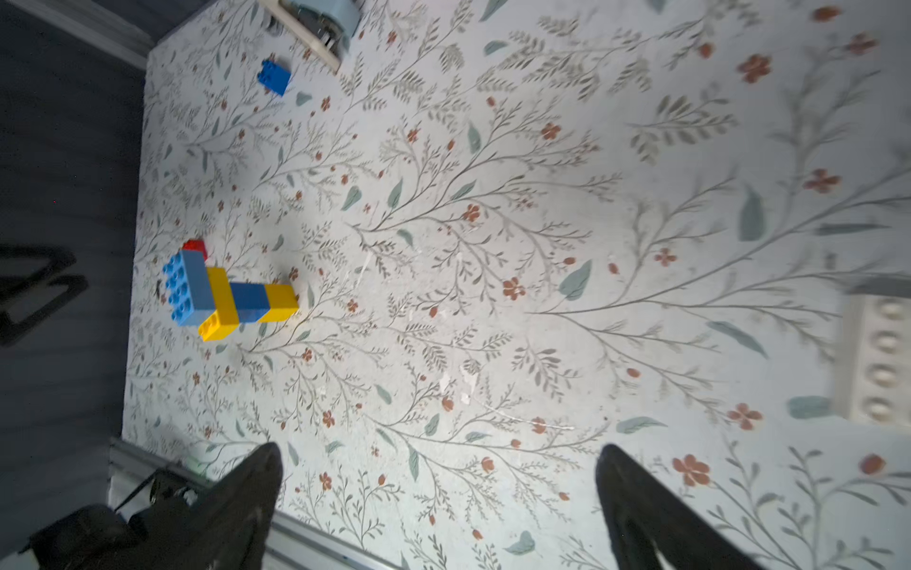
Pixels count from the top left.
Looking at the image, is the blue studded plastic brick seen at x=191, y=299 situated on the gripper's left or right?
left
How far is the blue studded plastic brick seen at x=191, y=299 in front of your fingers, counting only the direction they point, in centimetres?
19.2
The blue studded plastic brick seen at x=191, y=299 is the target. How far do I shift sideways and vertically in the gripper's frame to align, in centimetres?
left 23.4, then down 6.0
